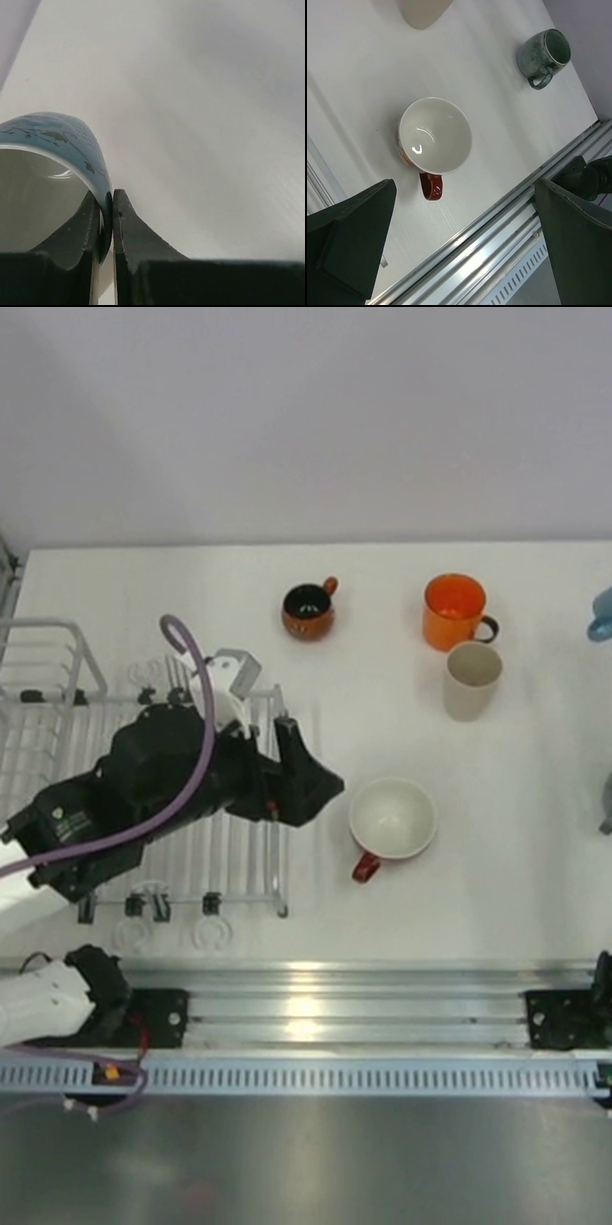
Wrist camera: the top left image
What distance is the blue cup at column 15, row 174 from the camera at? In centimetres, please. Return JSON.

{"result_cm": 17.1}

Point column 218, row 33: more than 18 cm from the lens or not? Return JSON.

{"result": true}

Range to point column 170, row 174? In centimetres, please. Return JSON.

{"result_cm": 32.1}

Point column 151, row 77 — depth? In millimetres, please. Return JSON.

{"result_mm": 319}

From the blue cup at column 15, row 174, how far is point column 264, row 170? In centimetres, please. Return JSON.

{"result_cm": 20.3}

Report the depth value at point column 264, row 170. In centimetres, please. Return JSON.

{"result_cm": 27.0}

